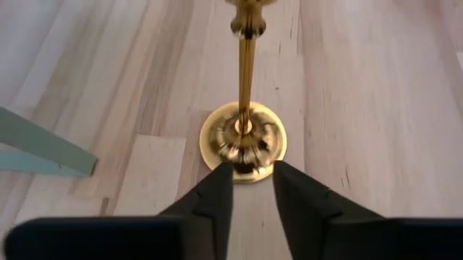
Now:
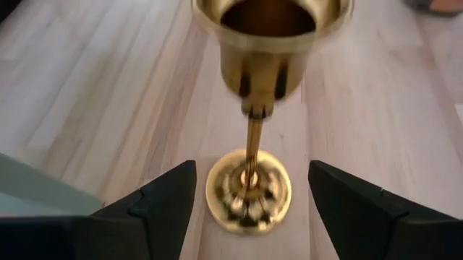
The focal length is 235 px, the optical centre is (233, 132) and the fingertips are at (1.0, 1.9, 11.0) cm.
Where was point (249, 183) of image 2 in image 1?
[244, 132]
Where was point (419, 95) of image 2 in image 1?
[421, 45]
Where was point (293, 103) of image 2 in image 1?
[288, 56]
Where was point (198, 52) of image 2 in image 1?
[188, 2]
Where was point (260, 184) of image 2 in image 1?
[254, 133]
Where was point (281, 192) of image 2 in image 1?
[275, 146]
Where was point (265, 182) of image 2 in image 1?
[260, 133]
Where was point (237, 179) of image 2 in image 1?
[231, 129]
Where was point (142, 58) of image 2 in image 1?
[127, 12]
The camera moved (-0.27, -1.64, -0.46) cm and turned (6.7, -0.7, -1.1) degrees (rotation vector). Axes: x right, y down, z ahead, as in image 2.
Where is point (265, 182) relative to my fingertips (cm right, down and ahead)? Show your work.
In image 1: (260, 133)
Lens distortion: small
With the camera's turn undone = (260, 133) rotated by (-6.7, 0.7, 1.1) degrees = (263, 161)
Shift in y = 161 - 182 = -21 px
Pixels from centre = 161 - 132 = 29 px
Depth = (focal length * move down - pixels from centre * move ahead) / shift = (235 * (-1.64) - 29 * (-0.46)) / (-21) = (-385.4 - (-13.34)) / (-21) = -372.06 / (-21) = 17.7 cm
Right of the camera = (x - centre x) * depth / focal length = (265 - 233) * 17.7 / 235 = 2.4 cm
Down from the camera = (y - centre y) * depth / focal length = (182 - 132) * 17.7 / 235 = 3.8 cm
From the fingertips = (right, down, depth) - fingertips = (2.4, 3.8, 17.7) - (1.0, 1.9, 11.0) = (1.4, 1.9, 6.7) cm
Is that point where the fingertips would close? no
